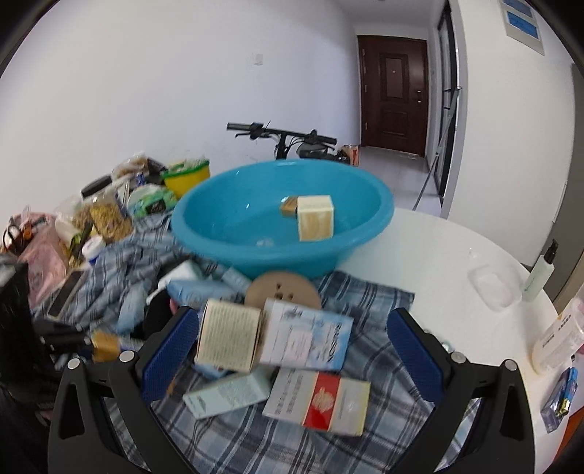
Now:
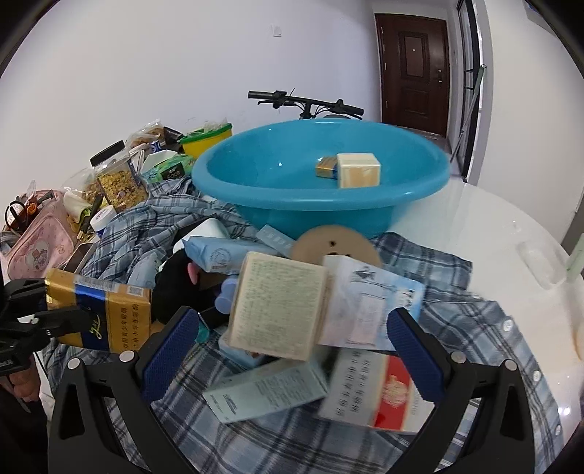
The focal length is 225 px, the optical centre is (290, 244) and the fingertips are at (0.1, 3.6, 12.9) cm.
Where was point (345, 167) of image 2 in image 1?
[302, 212]
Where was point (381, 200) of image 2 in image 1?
[320, 254]
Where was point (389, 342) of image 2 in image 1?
[318, 363]
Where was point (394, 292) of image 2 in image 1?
[321, 326]
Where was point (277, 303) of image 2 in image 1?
[227, 334]
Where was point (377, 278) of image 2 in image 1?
[306, 316]
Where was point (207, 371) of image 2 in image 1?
[187, 381]
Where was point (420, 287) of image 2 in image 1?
[348, 321]
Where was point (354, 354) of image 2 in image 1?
[290, 370]
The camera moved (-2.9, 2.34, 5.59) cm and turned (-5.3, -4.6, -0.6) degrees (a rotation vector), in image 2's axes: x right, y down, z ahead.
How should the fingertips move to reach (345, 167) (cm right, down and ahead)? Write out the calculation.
Same point in image 1: (302, 212)
Lens distortion: too large to triangulate
Depth ≈ 29.3 cm
Right of the camera ≈ 7.6 cm
Down from the camera ≈ -10.7 cm
Offset = (right, down, depth) - fingertips = (7.6, -10.7, 29.3) - (0.1, 3.6, 12.9) = (7.5, -14.3, 16.4) cm
Between the fingers? no
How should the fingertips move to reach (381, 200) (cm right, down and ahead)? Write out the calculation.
Same point in image 1: (320, 254)
Lens distortion: too large to triangulate
Depth ≈ 15.5 cm
Right of the camera ≈ 6.8 cm
Down from the camera ≈ -3.3 cm
Offset = (right, down, depth) - fingertips = (6.8, -3.3, 15.5) - (0.1, 3.6, 12.9) = (6.7, -6.9, 2.6) cm
Between the fingers? no
